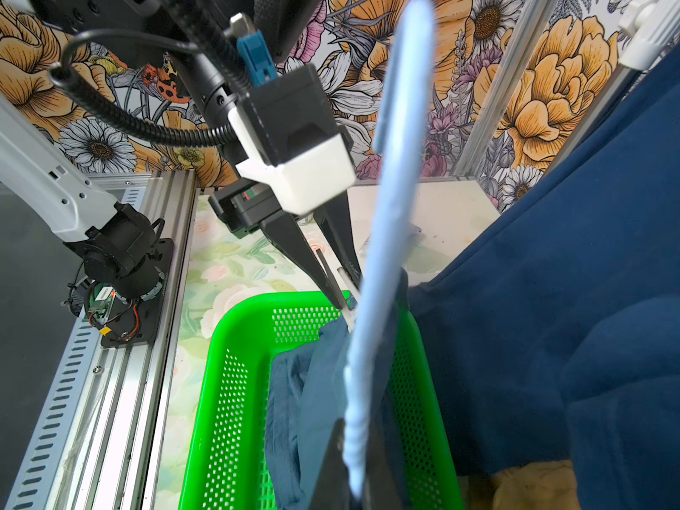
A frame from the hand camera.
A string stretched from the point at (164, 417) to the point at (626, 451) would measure 46.5 cm.
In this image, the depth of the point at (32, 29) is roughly 48.1 cm.
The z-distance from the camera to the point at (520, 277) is 33.9 cm.
